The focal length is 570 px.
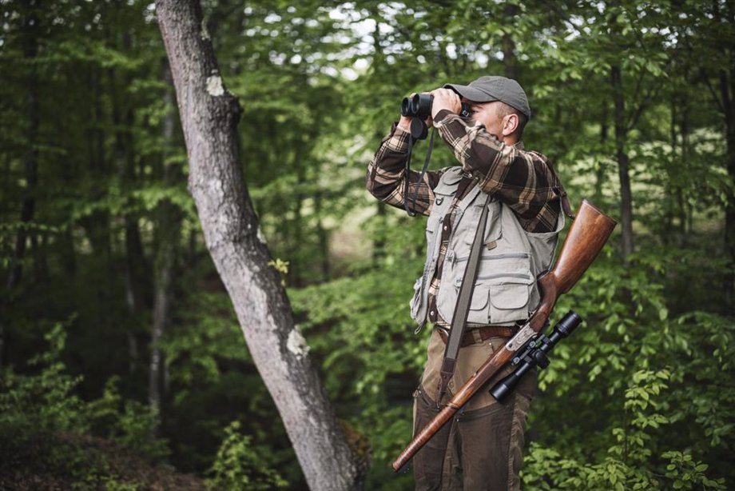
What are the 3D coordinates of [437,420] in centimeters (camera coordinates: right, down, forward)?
(31, 78, 256)

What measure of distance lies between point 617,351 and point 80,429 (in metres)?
4.70

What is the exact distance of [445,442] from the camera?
8.88 feet

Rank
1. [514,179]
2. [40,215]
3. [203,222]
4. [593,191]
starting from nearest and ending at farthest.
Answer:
1. [514,179]
2. [203,222]
3. [593,191]
4. [40,215]

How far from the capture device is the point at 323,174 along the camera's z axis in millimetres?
11016

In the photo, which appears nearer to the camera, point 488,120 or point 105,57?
point 488,120

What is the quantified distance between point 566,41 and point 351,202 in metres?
6.54

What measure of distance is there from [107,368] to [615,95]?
9858 mm

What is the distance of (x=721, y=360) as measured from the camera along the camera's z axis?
147 inches

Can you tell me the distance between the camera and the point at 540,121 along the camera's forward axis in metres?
5.17

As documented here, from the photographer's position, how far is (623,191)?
16.9 feet

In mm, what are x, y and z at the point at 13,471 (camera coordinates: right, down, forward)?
(-2389, 1521, 3850)

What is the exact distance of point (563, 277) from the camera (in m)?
2.66

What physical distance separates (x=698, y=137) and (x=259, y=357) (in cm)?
531

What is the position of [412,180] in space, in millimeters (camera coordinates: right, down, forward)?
(237, -343, 3004)

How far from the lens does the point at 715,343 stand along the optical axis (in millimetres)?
4336

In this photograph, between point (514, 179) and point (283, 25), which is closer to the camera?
point (514, 179)

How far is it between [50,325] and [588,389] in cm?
753

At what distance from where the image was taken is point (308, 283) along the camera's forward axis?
15.6 metres

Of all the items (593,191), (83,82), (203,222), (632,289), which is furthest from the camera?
(83,82)

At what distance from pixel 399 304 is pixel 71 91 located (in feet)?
23.2

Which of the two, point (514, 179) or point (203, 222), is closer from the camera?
point (514, 179)

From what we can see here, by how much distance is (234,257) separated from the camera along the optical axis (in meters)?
3.76
